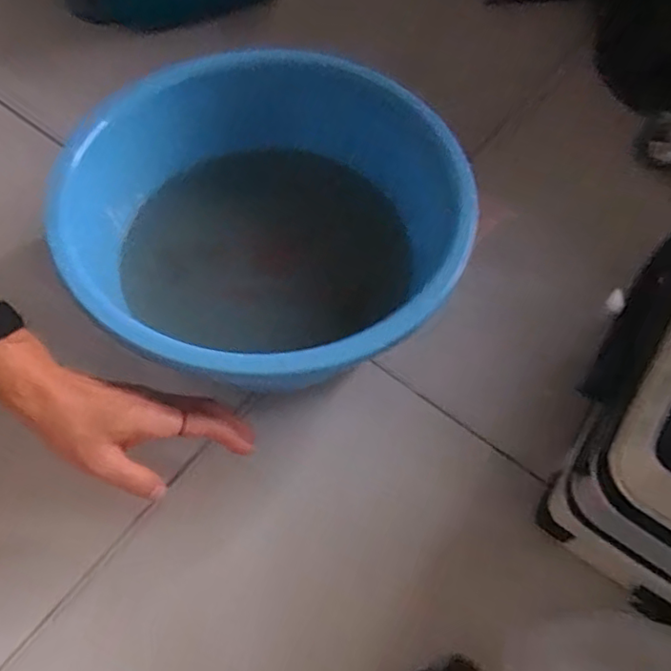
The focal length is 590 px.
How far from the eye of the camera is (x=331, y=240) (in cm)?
62.7

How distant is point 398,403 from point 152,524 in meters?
0.247

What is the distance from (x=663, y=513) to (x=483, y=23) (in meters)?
0.864

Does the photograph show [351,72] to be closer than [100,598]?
No

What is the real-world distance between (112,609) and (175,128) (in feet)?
1.517

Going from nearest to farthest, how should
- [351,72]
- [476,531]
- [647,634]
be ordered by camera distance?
[647,634], [476,531], [351,72]

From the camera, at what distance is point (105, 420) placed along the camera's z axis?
403 mm

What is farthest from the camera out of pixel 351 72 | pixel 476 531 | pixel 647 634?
pixel 351 72

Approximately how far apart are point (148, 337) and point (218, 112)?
30.8 centimetres

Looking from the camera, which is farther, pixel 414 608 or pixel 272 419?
pixel 272 419

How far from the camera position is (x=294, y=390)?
564mm

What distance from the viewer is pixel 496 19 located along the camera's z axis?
953 millimetres

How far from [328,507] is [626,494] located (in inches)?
9.55

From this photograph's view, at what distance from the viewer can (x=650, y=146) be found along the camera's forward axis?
739mm

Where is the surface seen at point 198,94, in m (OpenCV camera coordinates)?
(-0.143, -0.248, 0.606)

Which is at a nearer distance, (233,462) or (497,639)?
(497,639)

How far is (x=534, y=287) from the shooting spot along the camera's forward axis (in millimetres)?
650

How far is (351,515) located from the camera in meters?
0.518

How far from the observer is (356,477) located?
0.535 metres

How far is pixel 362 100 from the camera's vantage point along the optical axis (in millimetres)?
571

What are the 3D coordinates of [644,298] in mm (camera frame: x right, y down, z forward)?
(286, -34, 562)

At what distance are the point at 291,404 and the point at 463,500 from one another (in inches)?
6.97

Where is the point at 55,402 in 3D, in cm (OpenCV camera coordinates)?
(-19.0, 4.6, 39.3)
